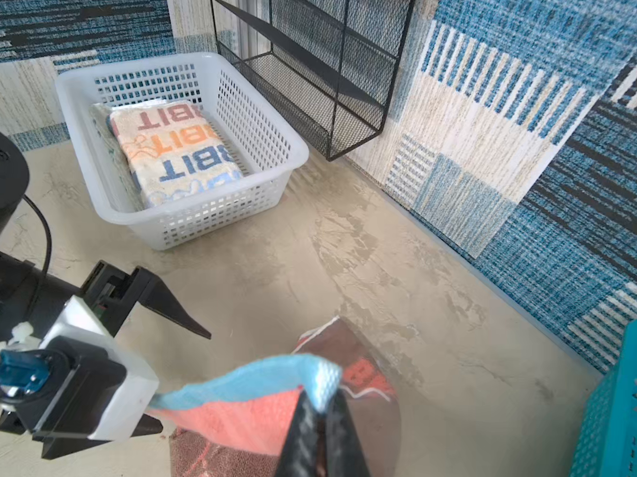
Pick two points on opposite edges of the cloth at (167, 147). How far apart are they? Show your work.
Actual span: about 13.5 cm
Opposite edges: (129, 164), (212, 128)
Span in pixels = sqrt((212 - 129)^2 + (164 - 128)^2) = 90 px
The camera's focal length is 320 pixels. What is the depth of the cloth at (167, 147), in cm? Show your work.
Depth = focal length * actual span / span in pixels = 320 * 13.5 / 90 = 48.0 cm
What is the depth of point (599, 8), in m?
0.30
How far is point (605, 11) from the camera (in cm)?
30.0
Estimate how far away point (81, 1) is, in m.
0.52
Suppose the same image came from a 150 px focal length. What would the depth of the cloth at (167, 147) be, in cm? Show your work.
Depth = focal length * actual span / span in pixels = 150 * 13.5 / 90 = 22.5 cm
